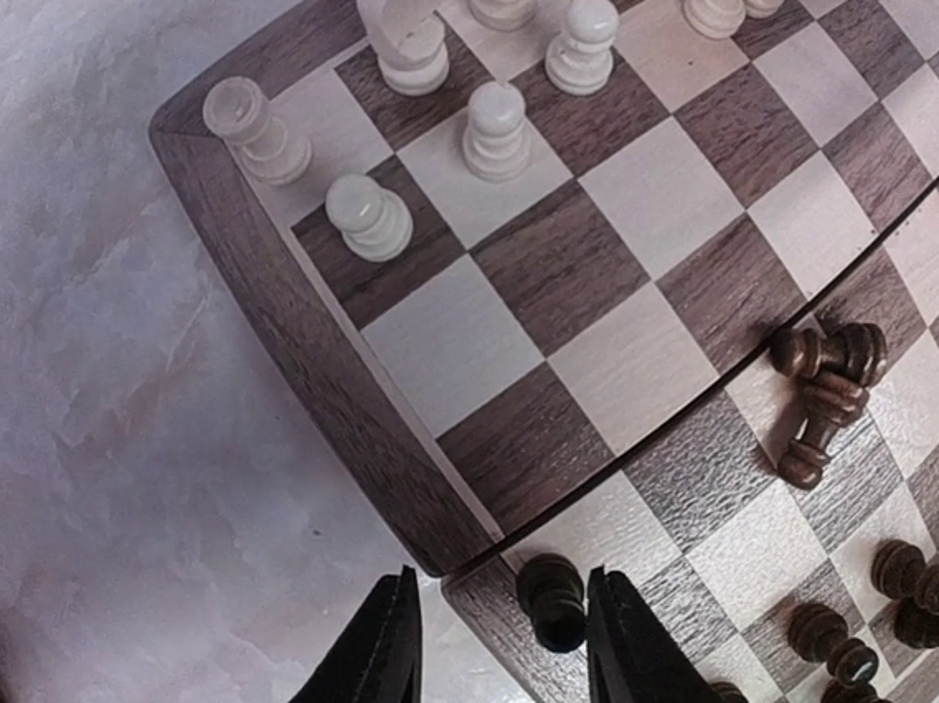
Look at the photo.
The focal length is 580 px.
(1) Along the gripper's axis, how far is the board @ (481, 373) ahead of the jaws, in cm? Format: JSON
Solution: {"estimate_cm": 4.8}
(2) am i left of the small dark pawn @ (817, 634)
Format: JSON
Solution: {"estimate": true}
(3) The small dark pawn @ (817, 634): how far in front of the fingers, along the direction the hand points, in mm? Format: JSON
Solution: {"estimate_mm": 5}
